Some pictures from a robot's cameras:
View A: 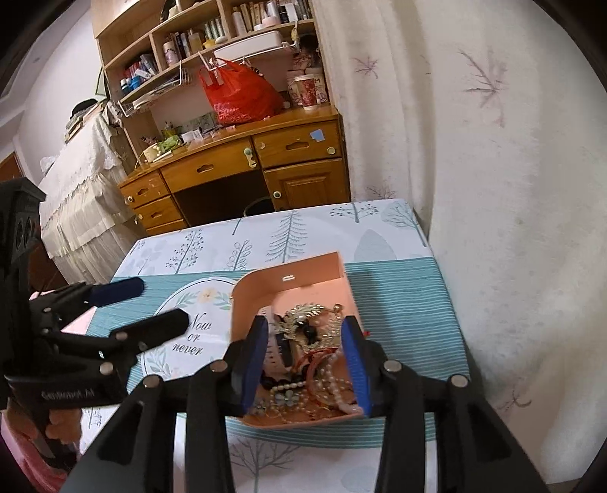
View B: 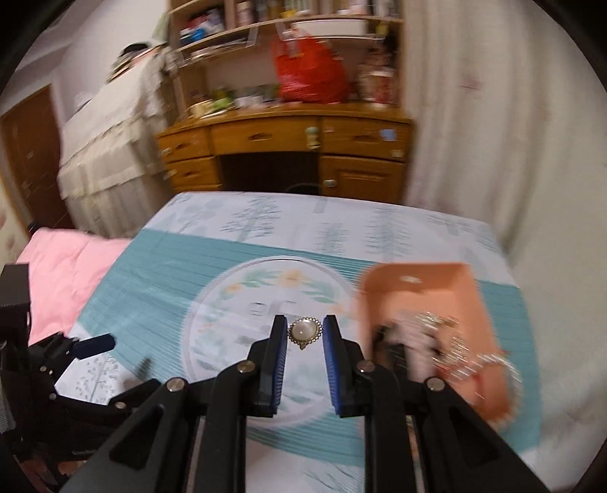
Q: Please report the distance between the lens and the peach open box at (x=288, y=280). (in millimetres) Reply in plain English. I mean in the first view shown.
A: The distance between the camera and the peach open box at (x=288, y=280) comes out to 289mm.
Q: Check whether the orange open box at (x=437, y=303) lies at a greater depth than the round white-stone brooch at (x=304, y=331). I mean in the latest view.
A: Yes.
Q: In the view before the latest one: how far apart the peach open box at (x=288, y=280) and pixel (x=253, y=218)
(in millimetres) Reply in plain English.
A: A straight line from the peach open box at (x=288, y=280) to pixel (x=253, y=218) would be 203mm long.
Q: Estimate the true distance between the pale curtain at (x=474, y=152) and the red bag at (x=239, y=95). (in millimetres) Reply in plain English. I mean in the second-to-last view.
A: From the pale curtain at (x=474, y=152) to the red bag at (x=239, y=95) it is 979mm.
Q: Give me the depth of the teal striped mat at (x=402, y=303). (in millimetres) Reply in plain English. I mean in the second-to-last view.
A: The range from the camera to the teal striped mat at (x=402, y=303) is 254mm.
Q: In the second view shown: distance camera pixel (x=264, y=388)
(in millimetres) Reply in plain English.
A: The depth at pixel (x=264, y=388) is 72mm.
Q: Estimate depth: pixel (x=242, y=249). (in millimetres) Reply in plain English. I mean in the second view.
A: The range from the camera to pixel (x=242, y=249) is 319mm.
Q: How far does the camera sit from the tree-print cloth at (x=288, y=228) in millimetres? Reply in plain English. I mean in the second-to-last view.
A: Looking through the camera, the tree-print cloth at (x=288, y=228) is about 397mm away.
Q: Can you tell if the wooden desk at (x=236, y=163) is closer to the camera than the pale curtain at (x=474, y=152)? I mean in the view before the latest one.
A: No.
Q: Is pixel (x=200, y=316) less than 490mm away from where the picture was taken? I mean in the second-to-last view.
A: Yes.
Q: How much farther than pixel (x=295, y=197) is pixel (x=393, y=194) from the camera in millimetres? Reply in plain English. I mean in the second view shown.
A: Pixel (x=393, y=194) sits deeper in the scene than pixel (x=295, y=197), by 489mm.
